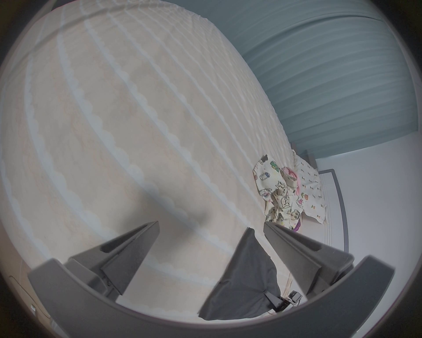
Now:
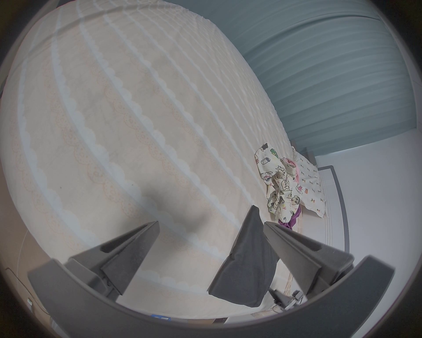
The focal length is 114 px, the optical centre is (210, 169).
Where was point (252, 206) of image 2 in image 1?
[248, 229]
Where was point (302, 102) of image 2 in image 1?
[303, 104]
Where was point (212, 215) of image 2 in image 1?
[203, 249]
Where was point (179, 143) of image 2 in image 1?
[161, 176]
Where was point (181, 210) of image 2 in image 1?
[167, 250]
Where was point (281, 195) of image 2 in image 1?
[280, 212]
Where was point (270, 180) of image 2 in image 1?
[268, 196]
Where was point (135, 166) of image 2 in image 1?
[112, 212]
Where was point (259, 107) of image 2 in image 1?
[259, 113]
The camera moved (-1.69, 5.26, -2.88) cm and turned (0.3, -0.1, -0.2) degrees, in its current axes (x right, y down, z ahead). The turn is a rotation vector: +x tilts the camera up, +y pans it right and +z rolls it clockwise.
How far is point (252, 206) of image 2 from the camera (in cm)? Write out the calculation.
In image 1: (248, 229)
Lens distortion: too large to triangulate
Depth ~ 28.4 cm
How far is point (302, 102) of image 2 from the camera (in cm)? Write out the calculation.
In image 1: (303, 104)
Lens distortion: too large to triangulate
Depth ~ 100.0 cm
